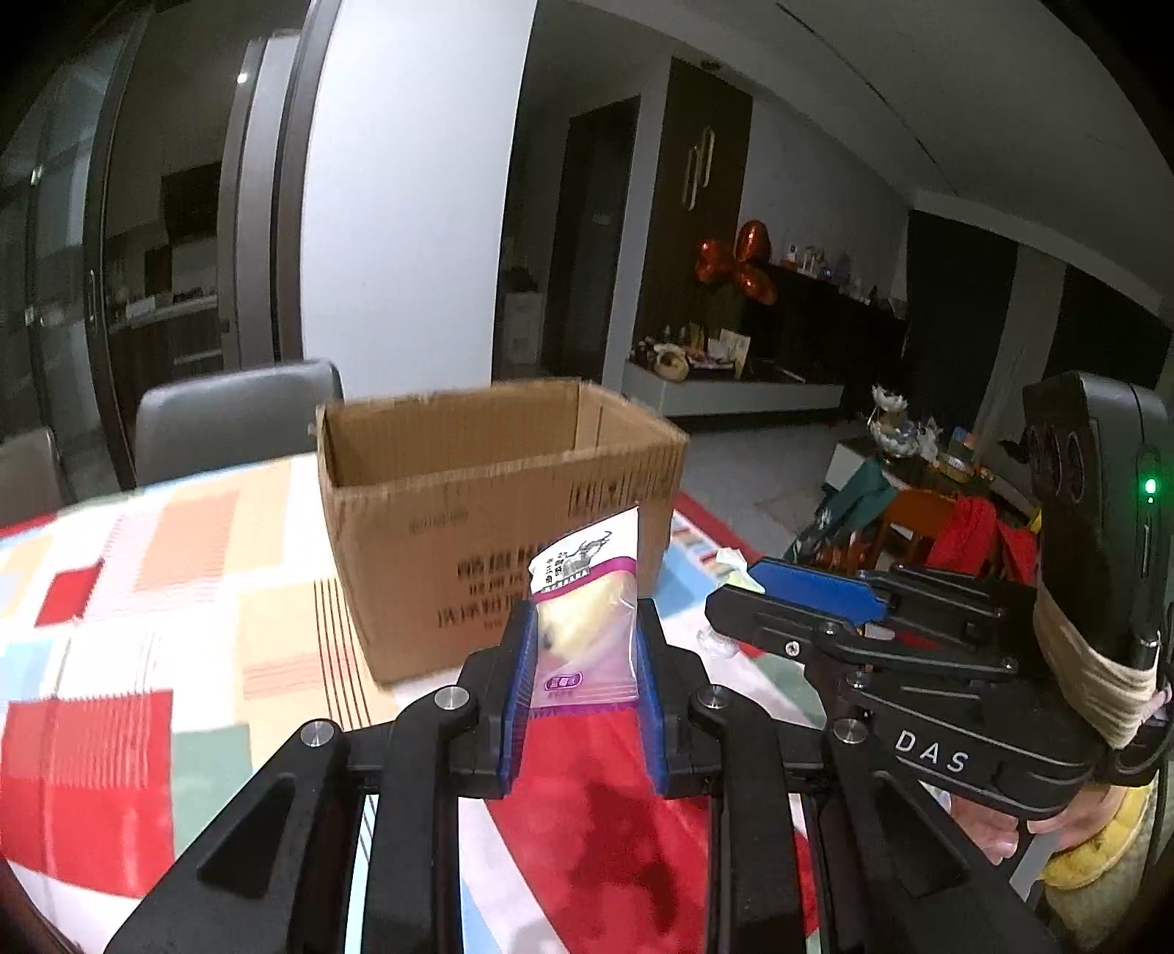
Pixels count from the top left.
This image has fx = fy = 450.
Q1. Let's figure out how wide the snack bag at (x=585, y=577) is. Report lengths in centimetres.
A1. 2.5

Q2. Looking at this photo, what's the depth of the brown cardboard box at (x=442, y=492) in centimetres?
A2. 21.9

